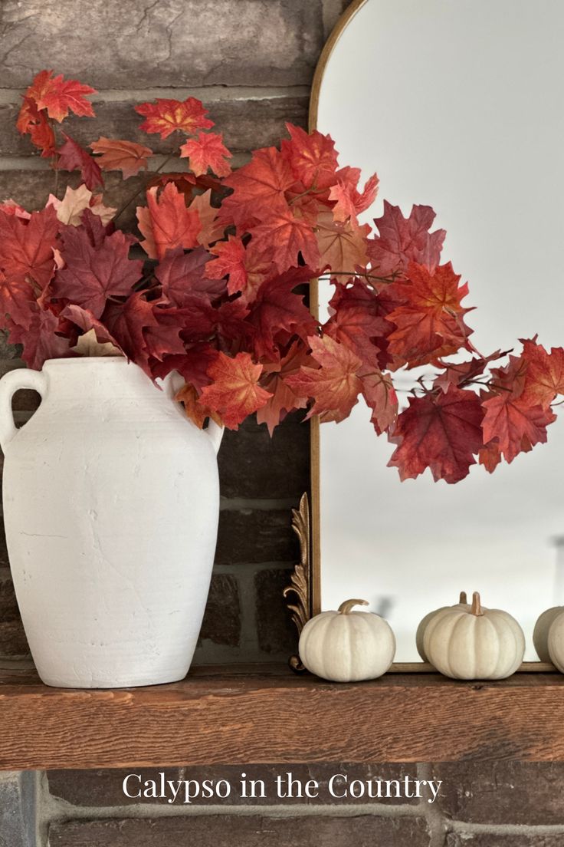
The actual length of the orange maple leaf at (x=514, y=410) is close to 0.3ft.
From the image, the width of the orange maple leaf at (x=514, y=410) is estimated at 0.2ft.
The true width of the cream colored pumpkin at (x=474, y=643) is 0.3ft.
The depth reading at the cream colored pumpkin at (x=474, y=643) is 4.5ft.
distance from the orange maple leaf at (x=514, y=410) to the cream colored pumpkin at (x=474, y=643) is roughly 0.8ft
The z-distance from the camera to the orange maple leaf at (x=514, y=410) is 4.4ft.
